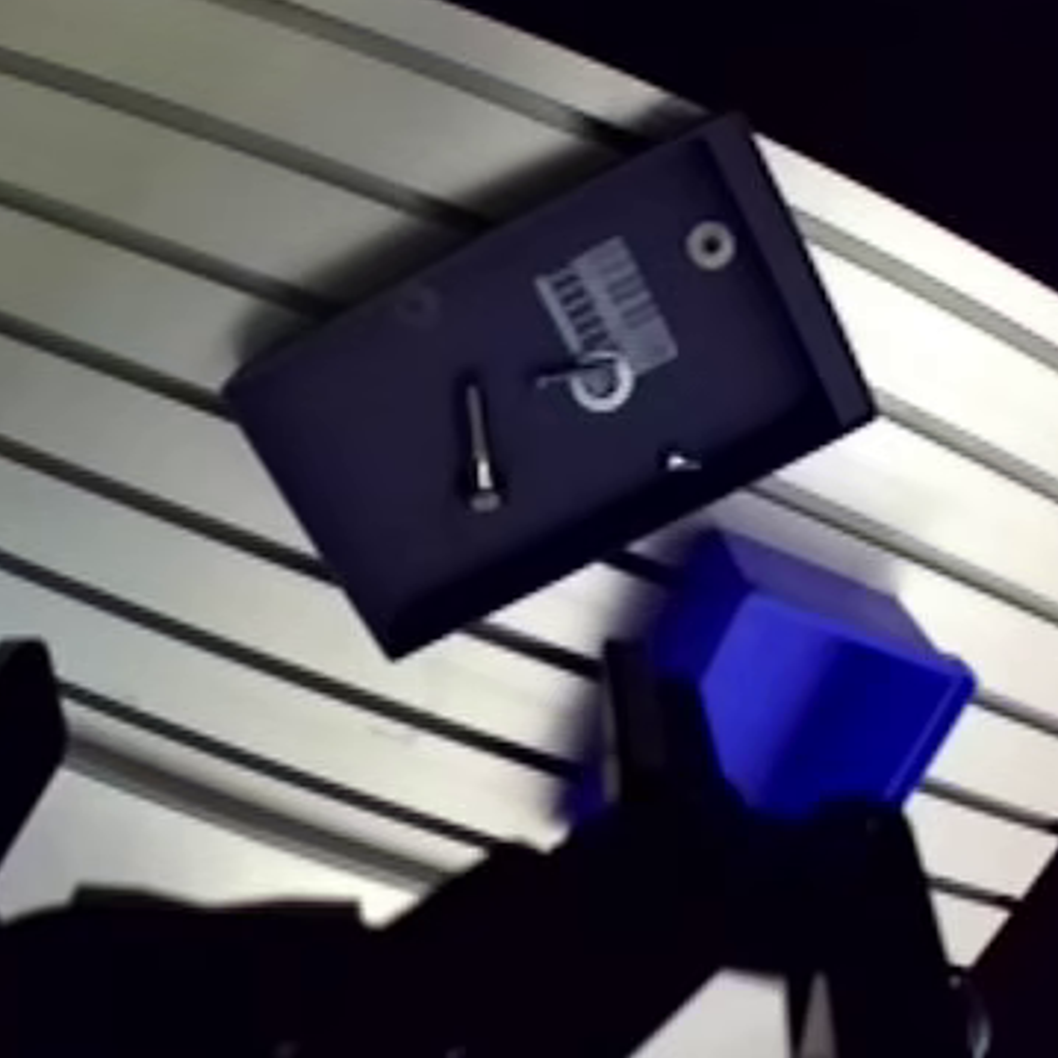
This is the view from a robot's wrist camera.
the white barcode label seen at x=593, y=293 span across: 0.035 m
the blue bin seen at x=835, y=696 / the white barcode label seen at x=593, y=293 distance: 0.203 m
nearer of the white barcode label seen at x=593, y=293 and the blue bin seen at x=835, y=696: the white barcode label
